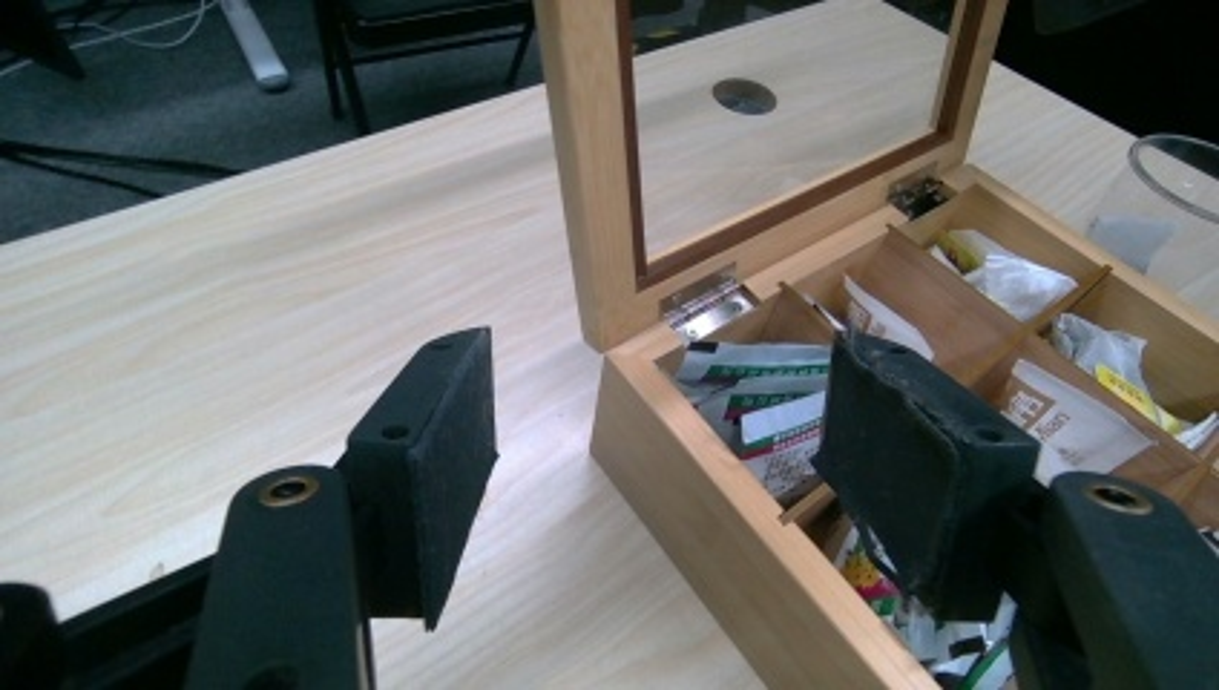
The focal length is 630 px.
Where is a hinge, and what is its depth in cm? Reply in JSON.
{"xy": [700, 309], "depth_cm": 23.6}
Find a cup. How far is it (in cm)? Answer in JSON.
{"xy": [1154, 225], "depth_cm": 28.7}
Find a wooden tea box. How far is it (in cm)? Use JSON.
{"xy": [682, 148], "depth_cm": 21.6}
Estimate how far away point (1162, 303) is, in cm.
26.3
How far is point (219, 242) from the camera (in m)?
0.333
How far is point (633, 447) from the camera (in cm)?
23.4
